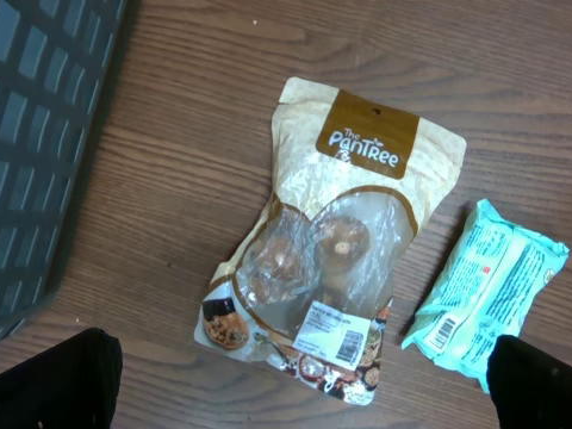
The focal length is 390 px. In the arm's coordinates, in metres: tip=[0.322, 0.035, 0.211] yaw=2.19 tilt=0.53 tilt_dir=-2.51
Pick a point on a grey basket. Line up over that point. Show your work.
Grey basket: at (19, 61)
Where the gripper would land: (300, 281)
Error right in the image ≈ -0.142 m
Error up in the image ≈ 0.116 m
Image right, in the arm's axes = (cos(yaw), sin(yaw)) = (cos(2.19), sin(2.19)) = (-0.580, 0.814)
Image up, in the arm's axes = (-sin(yaw), cos(yaw)) = (-0.814, -0.580)
Move = error right × image right + error up × image up = -0.142 × (-0.580, 0.814) + 0.116 × (-0.814, -0.580) = (-0.012, -0.183) m
New position = tip + move = (0.322, 0.035) + (-0.012, -0.183) = (0.310, -0.148) m
Length of the move = √((-0.012)² + (-0.183)²) = 0.183 m
Lined up to begin with (within 0.02 m)? 0.183 ≥ 0.02, so no
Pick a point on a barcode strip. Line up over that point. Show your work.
Barcode strip: at (353, 339)
Where the gripper would land: (300, 281)
Error right in the image ≈ 0.038 m
Error up in the image ≈ -0.041 m
Image right, in the arm's axes = (cos(yaw), sin(yaw)) = (cos(2.19), sin(2.19)) = (-0.580, 0.814)
Image up, in the arm's axes = (-sin(yaw), cos(yaw)) = (-0.814, -0.580)
Move = error right × image right + error up × image up = 0.038 × (-0.580, 0.814) + (-0.041) × (-0.814, -0.580) = (0.011, 0.055) m
New position = tip + move = (0.322, 0.035) + (0.011, 0.055) = (0.333, 0.090) m
Length of the move = √(0.011² + 0.055²) = 0.056 m
Lined up to begin with (within 0.02 m)? 0.056 ≥ 0.02, so no
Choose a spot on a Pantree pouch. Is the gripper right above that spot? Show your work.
Pantree pouch: at (294, 311)
Where the gripper would land: (300, 281)
Error right in the image ≈ -0.003 m
Error up in the image ≈ -0.022 m
Image right, in the arm's axes = (cos(yaw), sin(yaw)) = (cos(2.19), sin(2.19)) = (-0.580, 0.814)
Image up, in the arm's axes = (-sin(yaw), cos(yaw)) = (-0.814, -0.580)
Move = error right × image right + error up × image up = -0.003 × (-0.580, 0.814) + (-0.022) × (-0.814, -0.580) = (0.020, 0.010) m
New position = tip + move = (0.322, 0.035) + (0.020, 0.010) = (0.342, 0.045) m
Length of the move = √(0.020² + 0.010²) = 0.022 m
Lined up (within 0.02 m)? 0.022 ≥ 0.02, so no
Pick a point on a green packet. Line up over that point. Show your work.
Green packet: at (507, 260)
Where the gripper would land: (300, 281)
Error right in the image ≈ 0.152 m
Error up in the image ≈ 0.017 m
Image right, in the arm's axes = (cos(yaw), sin(yaw)) = (cos(2.19), sin(2.19)) = (-0.580, 0.814)
Image up, in the arm's axes = (-sin(yaw), cos(yaw)) = (-0.814, -0.580)
Move = error right × image right + error up × image up = 0.152 × (-0.580, 0.814) + 0.017 × (-0.814, -0.580) = (-0.102, 0.114) m
New position = tip + move = (0.322, 0.035) + (-0.102, 0.114) = (0.220, 0.149) m
Length of the move = √((-0.102)² + 0.114²) = 0.153 m
Lined up to begin with (within 0.02 m)? 0.153 ≥ 0.02, so no
